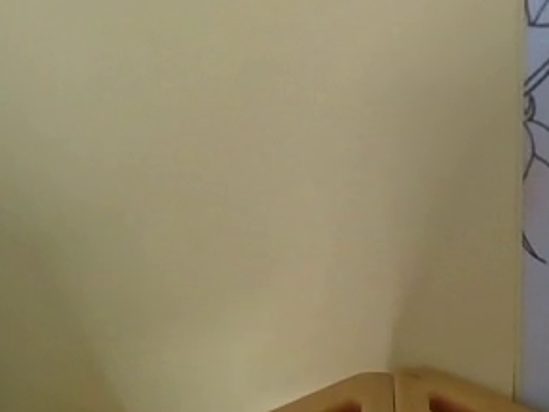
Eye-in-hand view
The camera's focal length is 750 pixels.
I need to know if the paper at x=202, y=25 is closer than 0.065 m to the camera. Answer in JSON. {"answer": false}
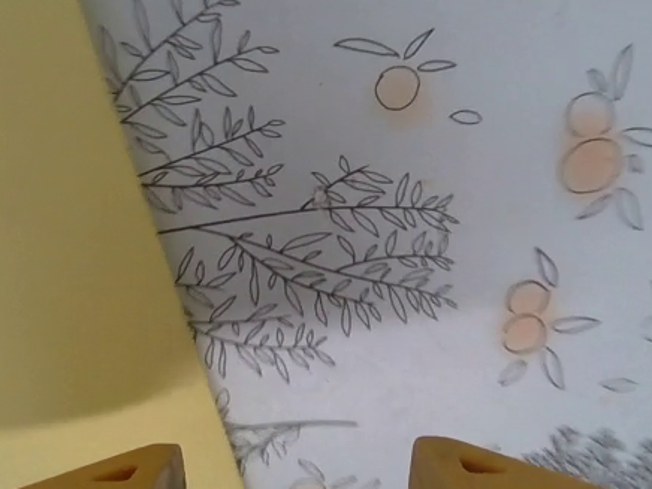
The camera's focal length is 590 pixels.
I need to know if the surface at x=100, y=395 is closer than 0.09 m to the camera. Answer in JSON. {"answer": false}
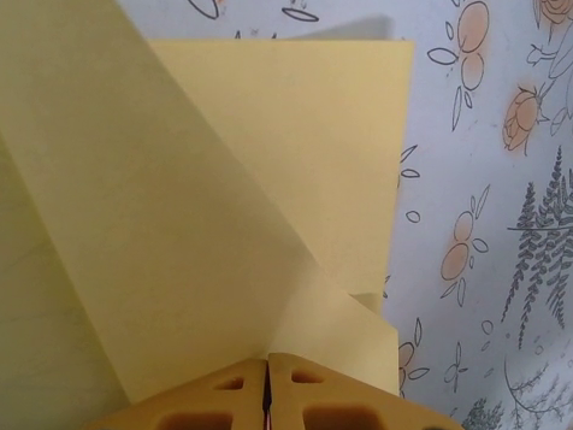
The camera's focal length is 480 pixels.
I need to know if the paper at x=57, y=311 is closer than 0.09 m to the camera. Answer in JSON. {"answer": true}
